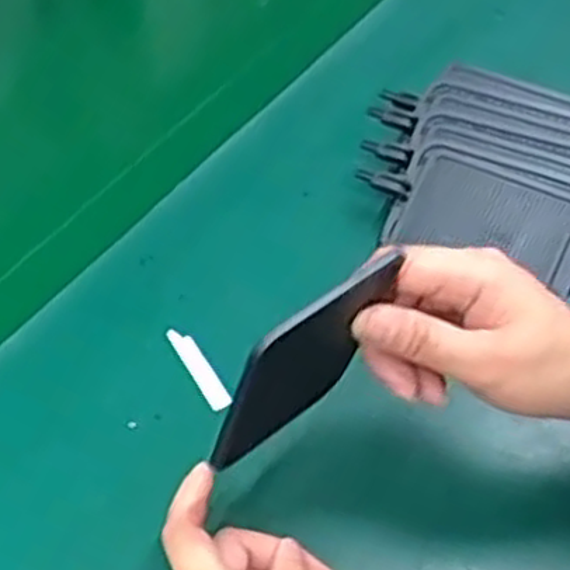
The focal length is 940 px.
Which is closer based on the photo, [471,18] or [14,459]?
[14,459]

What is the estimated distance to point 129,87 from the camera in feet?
2.799

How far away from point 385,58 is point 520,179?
13.5 cm

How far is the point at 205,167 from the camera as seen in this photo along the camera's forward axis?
585 millimetres

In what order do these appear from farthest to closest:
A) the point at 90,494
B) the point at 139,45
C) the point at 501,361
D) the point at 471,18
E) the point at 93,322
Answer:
the point at 139,45 > the point at 471,18 > the point at 93,322 > the point at 90,494 > the point at 501,361

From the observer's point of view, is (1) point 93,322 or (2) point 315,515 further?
(1) point 93,322

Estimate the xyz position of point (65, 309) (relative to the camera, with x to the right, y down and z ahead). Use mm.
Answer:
(-122, 13, 518)

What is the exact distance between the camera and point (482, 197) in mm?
551

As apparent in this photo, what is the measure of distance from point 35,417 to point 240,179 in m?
0.197

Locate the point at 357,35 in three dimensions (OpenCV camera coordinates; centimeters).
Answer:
(4.7, -16.4, 65.0)

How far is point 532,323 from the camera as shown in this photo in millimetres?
379

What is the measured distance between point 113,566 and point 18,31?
20.89 inches

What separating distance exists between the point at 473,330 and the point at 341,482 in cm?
12.7

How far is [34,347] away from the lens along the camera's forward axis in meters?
0.500

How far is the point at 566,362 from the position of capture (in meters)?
0.385

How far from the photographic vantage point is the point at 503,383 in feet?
1.254

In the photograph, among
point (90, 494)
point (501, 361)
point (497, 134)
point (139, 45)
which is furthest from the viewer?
point (139, 45)

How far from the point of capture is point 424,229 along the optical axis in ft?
1.801

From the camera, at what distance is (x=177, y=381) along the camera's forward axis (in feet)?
1.618

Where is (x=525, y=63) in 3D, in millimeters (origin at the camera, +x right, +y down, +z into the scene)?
(164, -151, 682)

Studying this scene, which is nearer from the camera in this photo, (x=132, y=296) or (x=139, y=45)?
(x=132, y=296)

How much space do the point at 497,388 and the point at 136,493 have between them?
18.0 centimetres

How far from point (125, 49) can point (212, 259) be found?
364 millimetres
